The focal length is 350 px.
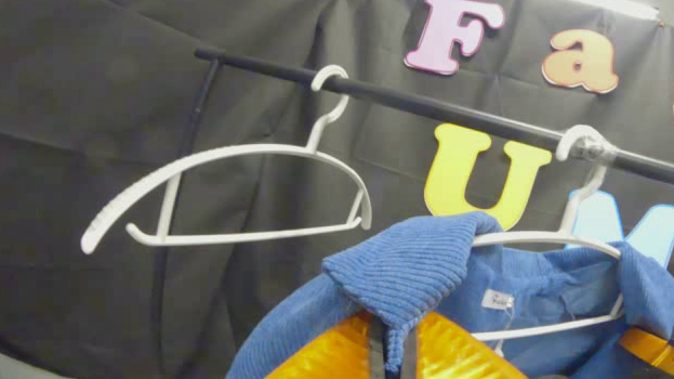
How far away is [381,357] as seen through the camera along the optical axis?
10.1 centimetres

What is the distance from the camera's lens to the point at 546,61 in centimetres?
81.0

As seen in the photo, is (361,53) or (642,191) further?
(361,53)

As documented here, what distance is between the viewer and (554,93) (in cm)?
80.6

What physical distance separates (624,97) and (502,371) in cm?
96.9

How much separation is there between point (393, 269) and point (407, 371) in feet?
0.177

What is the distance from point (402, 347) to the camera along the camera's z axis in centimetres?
10.7

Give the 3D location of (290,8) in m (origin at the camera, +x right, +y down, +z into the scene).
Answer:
(-0.181, -0.688, 1.021)

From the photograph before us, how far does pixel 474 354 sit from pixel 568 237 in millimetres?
181

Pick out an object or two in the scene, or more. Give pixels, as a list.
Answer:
- black rail (513, 127)
- blue corduroy jacket (534, 290)
- white hanger (549, 237)

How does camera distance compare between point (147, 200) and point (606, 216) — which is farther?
point (147, 200)

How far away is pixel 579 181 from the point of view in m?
0.754

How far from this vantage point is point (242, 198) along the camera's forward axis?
1016 millimetres

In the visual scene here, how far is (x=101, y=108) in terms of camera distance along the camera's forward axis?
2.193ft

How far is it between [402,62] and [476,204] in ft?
1.892

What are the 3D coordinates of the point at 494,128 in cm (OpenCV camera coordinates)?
(12.3, -5.2, 24.6)

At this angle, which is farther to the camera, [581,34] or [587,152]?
[581,34]

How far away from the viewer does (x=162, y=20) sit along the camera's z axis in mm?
723
